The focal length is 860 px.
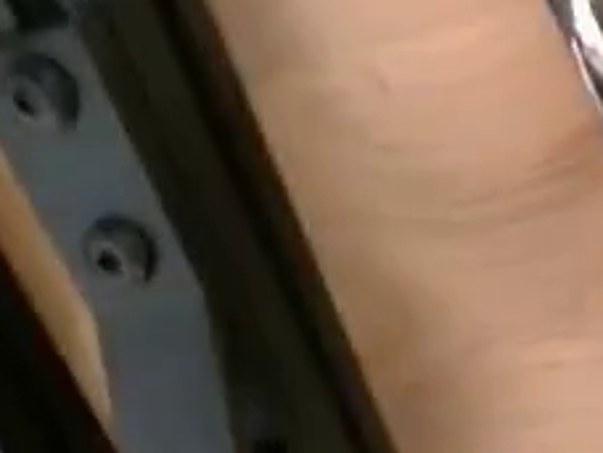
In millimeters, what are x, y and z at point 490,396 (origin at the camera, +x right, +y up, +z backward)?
(31, -28, -139)

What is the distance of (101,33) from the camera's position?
4.86 inches

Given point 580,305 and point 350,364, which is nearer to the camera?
point 580,305

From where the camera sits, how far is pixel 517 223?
0.414 feet

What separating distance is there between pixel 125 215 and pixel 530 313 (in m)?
0.061

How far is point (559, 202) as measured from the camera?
0.122 metres

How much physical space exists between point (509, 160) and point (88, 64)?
2.25 inches

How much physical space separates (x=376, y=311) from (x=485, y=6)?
51 millimetres

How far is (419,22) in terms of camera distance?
0.122 metres

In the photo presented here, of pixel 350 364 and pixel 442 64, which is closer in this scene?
pixel 442 64

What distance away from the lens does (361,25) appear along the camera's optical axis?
0.412 feet

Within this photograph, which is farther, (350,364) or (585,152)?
(350,364)

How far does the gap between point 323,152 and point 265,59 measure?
15 millimetres

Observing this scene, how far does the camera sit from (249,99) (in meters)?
0.137

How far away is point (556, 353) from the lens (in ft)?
0.429

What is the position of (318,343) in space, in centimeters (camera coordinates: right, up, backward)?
(0.3, -2.0, -14.6)

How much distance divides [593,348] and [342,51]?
0.058 metres

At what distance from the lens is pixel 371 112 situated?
0.129 metres

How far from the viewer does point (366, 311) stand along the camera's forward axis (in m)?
0.143

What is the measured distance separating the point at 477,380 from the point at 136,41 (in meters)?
0.071

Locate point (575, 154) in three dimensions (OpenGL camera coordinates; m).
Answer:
(0.039, 0.011, -0.119)
